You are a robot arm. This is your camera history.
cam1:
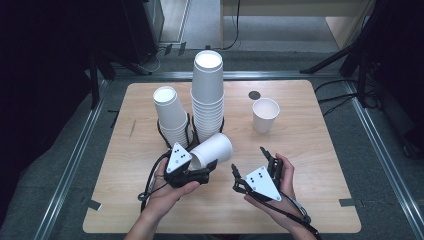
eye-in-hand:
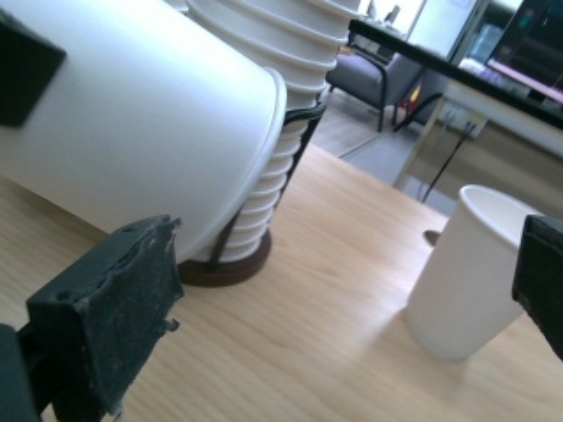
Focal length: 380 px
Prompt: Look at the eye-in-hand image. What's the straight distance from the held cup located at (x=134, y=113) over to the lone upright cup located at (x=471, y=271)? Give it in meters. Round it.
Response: 0.22 meters

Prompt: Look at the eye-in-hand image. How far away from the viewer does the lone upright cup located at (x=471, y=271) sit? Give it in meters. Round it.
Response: 0.24 meters

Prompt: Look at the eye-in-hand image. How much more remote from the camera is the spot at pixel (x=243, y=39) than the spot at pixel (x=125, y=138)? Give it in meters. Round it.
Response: 0.07 meters

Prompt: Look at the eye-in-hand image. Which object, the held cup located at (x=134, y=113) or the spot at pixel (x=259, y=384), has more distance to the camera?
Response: The spot at pixel (x=259, y=384)

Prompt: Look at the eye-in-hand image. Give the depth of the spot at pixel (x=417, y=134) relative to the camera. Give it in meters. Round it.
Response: 3.65 meters

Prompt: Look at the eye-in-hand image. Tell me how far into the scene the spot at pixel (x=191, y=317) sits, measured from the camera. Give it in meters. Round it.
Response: 0.23 meters

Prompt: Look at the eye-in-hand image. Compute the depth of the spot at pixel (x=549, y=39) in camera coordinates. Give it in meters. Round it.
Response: 1.48 meters

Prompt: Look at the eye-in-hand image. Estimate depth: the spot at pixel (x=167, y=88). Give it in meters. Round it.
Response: 0.11 meters

